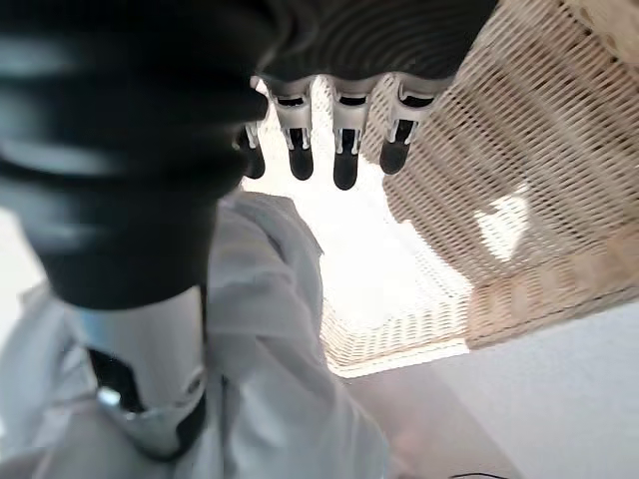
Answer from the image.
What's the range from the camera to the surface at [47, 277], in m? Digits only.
0.064

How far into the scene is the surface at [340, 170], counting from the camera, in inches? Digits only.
6.8

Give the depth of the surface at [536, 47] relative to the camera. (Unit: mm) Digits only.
245

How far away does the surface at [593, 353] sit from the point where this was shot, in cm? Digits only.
52.5

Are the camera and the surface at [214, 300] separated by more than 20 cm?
nope

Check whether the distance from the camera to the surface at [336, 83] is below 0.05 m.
nope

